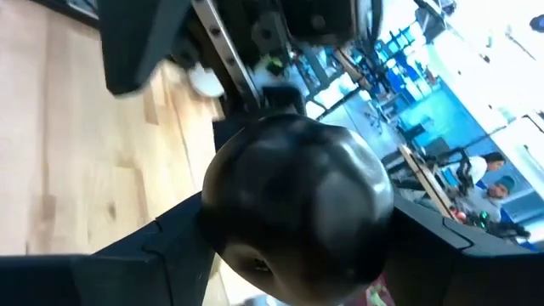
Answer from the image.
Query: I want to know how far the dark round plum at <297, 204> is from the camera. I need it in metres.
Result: roughly 0.070 metres
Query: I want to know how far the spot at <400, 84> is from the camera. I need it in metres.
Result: roughly 4.829 metres
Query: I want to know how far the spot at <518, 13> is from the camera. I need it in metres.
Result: roughly 3.945 metres
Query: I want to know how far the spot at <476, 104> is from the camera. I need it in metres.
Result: roughly 4.244 metres
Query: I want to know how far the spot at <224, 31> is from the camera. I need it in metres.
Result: roughly 0.152 metres
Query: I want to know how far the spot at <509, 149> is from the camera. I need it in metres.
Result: roughly 3.928 metres
